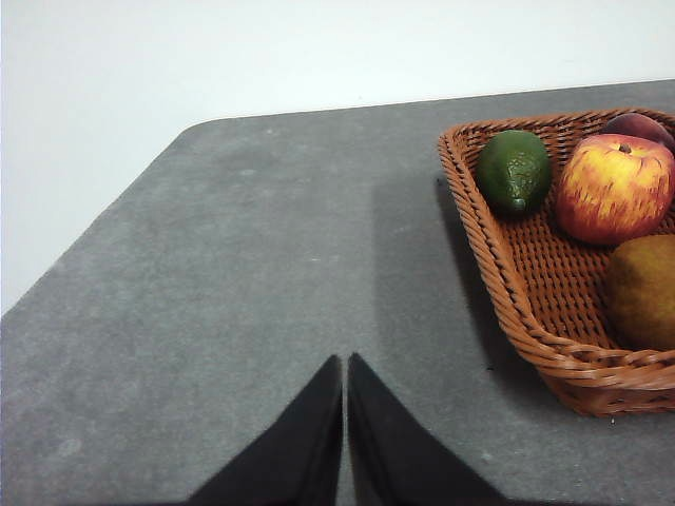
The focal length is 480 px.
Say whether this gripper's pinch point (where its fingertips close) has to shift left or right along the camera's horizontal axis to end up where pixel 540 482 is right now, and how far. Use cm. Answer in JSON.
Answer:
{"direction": "right", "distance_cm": 8.5}

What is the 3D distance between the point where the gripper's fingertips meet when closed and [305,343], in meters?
0.178

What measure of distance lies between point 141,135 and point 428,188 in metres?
0.490

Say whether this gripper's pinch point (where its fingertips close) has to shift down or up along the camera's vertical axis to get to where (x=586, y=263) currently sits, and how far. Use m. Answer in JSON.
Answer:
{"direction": "up", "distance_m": 0.023}

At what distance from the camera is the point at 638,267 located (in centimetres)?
24.6

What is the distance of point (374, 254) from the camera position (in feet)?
1.225

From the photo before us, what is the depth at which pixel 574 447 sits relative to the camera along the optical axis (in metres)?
0.223

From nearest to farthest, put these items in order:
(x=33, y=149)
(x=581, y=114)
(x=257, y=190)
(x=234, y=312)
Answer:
(x=234, y=312), (x=581, y=114), (x=257, y=190), (x=33, y=149)

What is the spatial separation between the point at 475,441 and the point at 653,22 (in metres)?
0.670

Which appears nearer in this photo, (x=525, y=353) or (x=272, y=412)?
(x=525, y=353)

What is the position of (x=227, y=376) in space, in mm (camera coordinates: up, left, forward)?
(-72, 69, 280)

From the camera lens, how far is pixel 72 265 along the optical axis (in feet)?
1.315

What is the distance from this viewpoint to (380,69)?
67.3 centimetres

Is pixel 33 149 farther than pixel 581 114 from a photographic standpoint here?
Yes

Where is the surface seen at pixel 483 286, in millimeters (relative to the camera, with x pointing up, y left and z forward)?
(-22, -94, 327)

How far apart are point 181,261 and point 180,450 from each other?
18.2cm

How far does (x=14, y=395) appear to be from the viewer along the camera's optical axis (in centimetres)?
28.3

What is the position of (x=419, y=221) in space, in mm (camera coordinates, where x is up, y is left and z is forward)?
(27, -63, 407)

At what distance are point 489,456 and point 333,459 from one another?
0.148 metres

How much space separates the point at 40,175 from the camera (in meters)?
0.769

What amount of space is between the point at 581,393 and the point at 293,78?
591 mm

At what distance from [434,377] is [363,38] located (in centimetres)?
53.2

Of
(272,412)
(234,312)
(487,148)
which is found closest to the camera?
(272,412)

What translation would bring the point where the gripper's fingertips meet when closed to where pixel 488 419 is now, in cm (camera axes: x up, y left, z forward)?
(-5.3, -7.1, 11.7)

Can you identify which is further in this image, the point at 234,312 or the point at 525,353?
the point at 234,312

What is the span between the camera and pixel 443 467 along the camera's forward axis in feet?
0.242

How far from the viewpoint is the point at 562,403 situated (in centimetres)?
24.3
